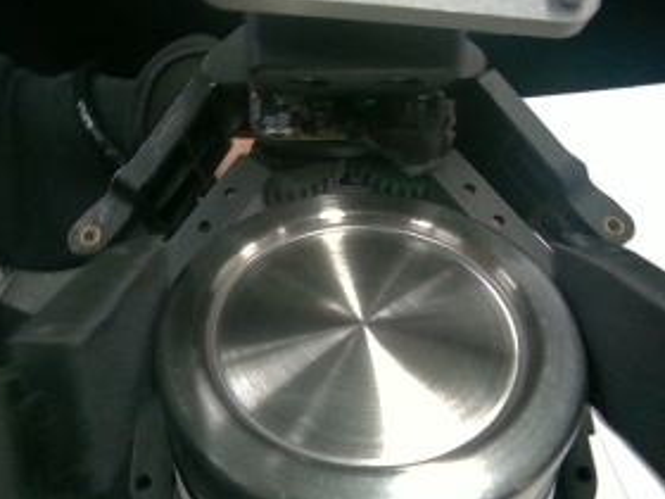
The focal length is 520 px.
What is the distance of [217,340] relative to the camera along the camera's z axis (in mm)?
76

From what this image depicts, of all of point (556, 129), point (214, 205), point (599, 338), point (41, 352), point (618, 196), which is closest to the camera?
point (41, 352)

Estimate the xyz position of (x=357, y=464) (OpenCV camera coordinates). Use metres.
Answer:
(0.003, 0.026, 0.064)

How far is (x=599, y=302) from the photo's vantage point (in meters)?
0.081

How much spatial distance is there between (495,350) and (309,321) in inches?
1.06

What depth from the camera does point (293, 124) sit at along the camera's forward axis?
4.67 inches

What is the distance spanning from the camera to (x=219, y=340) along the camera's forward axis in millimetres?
76

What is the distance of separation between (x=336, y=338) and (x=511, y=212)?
65 millimetres

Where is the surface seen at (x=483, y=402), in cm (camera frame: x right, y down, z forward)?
(2.0, 2.0, 7.0)

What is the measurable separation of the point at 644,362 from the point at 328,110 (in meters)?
0.080

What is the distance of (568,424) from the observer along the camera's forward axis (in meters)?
0.069

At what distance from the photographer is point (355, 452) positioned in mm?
65

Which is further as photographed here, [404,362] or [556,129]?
[556,129]

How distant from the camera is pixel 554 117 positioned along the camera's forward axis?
1.541ft

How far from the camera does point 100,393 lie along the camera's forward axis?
6.5 cm

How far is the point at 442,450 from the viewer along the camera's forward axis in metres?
0.066

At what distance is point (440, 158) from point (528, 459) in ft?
0.237

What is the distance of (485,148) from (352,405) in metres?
0.083

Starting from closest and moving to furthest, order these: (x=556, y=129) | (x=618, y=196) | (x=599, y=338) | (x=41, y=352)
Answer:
(x=41, y=352)
(x=599, y=338)
(x=618, y=196)
(x=556, y=129)

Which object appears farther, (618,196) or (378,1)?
(618,196)

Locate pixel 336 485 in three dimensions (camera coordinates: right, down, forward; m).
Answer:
(0.000, 0.028, 0.062)

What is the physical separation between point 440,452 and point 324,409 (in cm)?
1.6

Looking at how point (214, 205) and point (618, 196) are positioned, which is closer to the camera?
point (214, 205)
